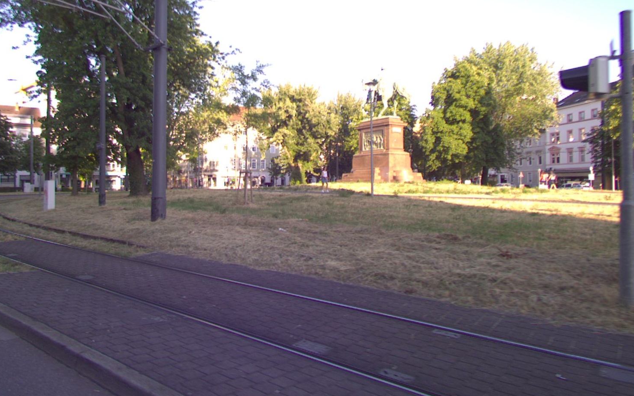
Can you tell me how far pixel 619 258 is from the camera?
6832 mm

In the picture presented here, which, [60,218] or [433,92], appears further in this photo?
[433,92]

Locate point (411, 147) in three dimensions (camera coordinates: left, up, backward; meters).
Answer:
(-12.36, 6.54, -57.50)

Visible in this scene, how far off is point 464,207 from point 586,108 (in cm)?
7679

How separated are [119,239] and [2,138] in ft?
198

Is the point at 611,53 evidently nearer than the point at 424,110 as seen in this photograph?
Yes

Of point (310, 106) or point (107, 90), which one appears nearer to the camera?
point (107, 90)

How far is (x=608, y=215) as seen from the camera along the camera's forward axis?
43.5 feet

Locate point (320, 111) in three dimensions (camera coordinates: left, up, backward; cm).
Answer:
(-43, 1324, -6693)

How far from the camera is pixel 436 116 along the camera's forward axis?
52.0 meters

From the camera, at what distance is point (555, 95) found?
59.9m

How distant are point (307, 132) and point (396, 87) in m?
34.1

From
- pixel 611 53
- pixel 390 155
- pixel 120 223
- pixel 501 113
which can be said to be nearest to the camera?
pixel 611 53

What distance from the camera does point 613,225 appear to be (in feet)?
34.3

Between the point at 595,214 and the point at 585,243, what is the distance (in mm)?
5457

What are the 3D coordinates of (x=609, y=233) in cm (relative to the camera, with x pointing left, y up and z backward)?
(-601, -68, -952)

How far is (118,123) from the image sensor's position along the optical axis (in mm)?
27289

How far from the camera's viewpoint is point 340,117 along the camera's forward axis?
251 ft

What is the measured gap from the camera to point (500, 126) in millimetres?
51733

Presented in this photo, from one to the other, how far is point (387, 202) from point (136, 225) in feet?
36.7

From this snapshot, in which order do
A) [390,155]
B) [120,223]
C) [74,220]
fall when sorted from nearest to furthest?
[120,223] → [74,220] → [390,155]

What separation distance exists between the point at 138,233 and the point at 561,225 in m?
10.1

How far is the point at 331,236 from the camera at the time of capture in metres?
9.01
